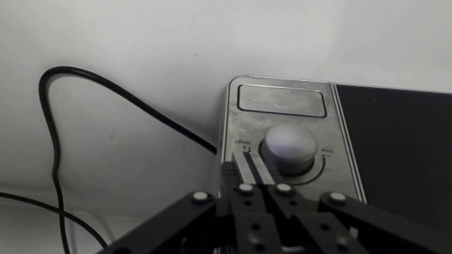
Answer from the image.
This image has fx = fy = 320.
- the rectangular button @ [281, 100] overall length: 6.1 cm.
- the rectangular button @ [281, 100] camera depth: 22.5 cm.
